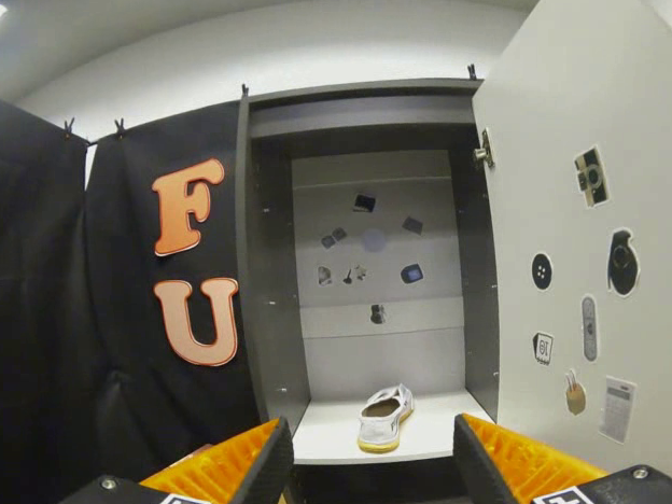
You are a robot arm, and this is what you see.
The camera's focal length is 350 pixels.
Operator: Quick one: depth of point [439, 442] in mm? Tell me briefly.
Robot: I'd say 442 millimeters.
Operator: How far is the tall grey shoe cabinet at [271, 306] to point [451, 303] in mm? Tell me briefly.
Robot: Around 383 millimeters, point to point.
Operator: Seen from the camera, which is farther off, point [451, 303] or point [534, 402]? Tell me briefly.
Robot: Point [451, 303] is deeper.
Operator: which one closer to camera, point [263, 265] or point [418, 269]? Tell me briefly.
Robot: Point [263, 265] is nearer.
Operator: Please tell me the depth of point [315, 212] as seen from the camera. Measure in mm. Tell me briefly.
Robot: Roughly 759 millimeters.
Operator: Please tell me the depth of the tall grey shoe cabinet at [271, 306] as seen from the camera. Measure in mm. Tell me briefly.
Robot: Somewhere near 533 millimeters.
